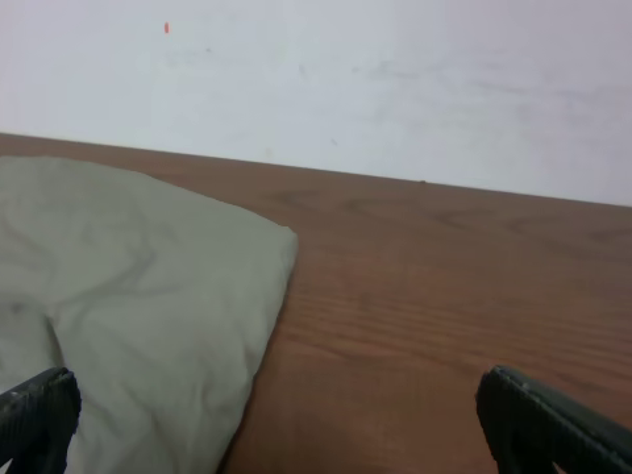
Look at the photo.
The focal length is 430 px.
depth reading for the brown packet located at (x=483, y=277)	Not in frame.
depth to the spot at (x=371, y=36)	21 inches.
the spot at (x=495, y=379) or the spot at (x=20, y=311) in front	The spot at (x=495, y=379).
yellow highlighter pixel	Yellow highlighter not visible.
farther target (the plain white wall located at (x=357, y=92), the spot at (x=385, y=269))	The plain white wall located at (x=357, y=92).
table position in the image	(x=449, y=303)
